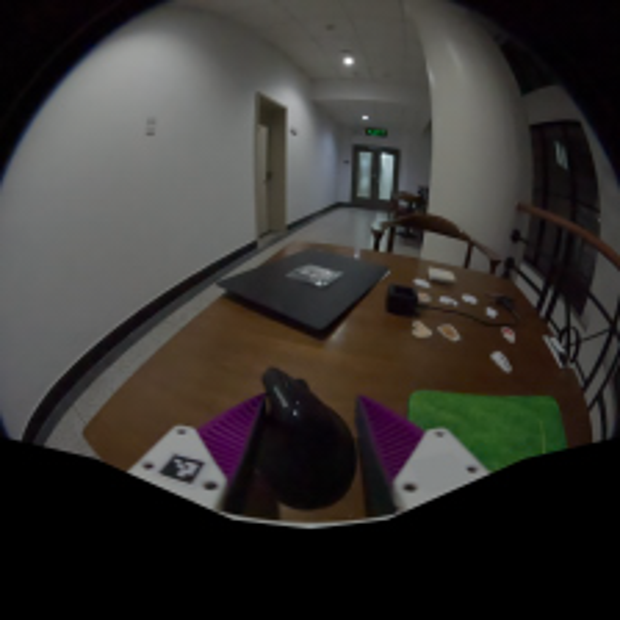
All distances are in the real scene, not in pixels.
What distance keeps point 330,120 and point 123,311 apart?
18.804 feet

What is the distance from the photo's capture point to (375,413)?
135 mm

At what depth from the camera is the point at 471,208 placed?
45.87 inches

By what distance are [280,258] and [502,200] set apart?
1.418 meters

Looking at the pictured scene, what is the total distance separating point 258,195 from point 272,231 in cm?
82.4

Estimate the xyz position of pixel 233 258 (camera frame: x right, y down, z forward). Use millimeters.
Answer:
(-879, -579, 2652)

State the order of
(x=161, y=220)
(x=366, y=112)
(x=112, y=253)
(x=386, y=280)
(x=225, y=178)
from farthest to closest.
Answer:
(x=366, y=112) → (x=225, y=178) → (x=161, y=220) → (x=112, y=253) → (x=386, y=280)

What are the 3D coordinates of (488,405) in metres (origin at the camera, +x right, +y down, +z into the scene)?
(0.208, 0.113, 0.207)

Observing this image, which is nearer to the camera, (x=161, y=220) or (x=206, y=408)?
(x=206, y=408)

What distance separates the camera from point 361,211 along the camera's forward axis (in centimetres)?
608.5

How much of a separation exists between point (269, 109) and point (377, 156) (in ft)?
13.183

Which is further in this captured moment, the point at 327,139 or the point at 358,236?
the point at 327,139

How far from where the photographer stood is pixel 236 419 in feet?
0.410

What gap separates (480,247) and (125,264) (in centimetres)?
216.0

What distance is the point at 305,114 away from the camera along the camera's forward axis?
3.254 meters

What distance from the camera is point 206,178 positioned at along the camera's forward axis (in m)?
1.838

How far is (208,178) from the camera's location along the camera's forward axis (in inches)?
73.81

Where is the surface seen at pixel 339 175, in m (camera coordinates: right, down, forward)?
(0.802, -3.745, 6.049)

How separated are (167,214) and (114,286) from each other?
2.320 ft

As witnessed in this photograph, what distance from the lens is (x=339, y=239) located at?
3452mm

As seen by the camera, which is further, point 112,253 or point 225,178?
point 225,178

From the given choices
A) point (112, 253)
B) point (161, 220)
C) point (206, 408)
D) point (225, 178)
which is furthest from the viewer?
point (225, 178)

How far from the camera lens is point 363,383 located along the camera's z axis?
25.5 centimetres
